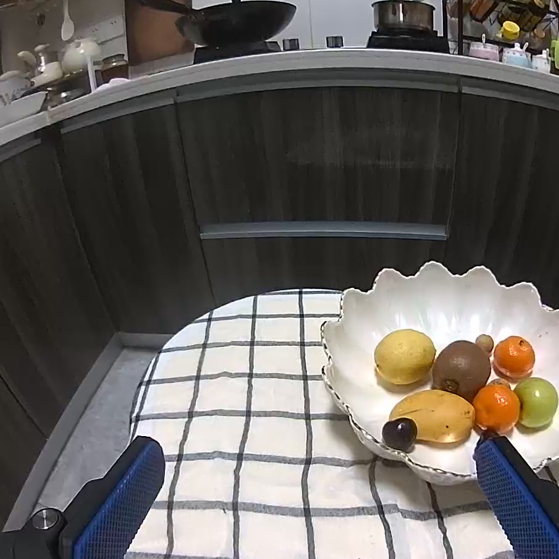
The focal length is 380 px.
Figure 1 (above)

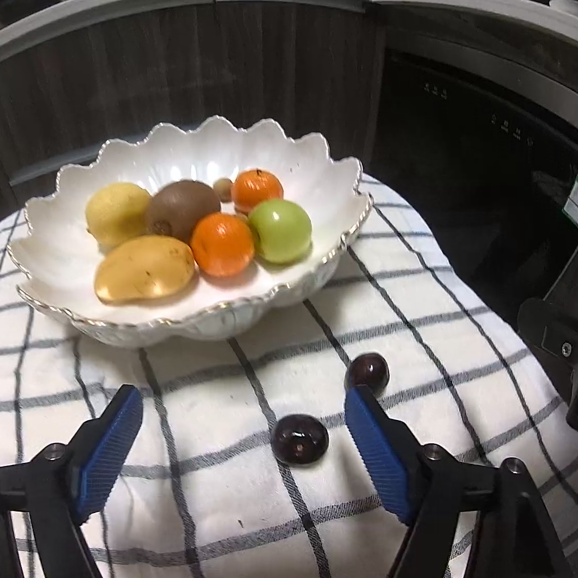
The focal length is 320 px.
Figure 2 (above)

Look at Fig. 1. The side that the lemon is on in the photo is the right.
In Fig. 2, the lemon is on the left.
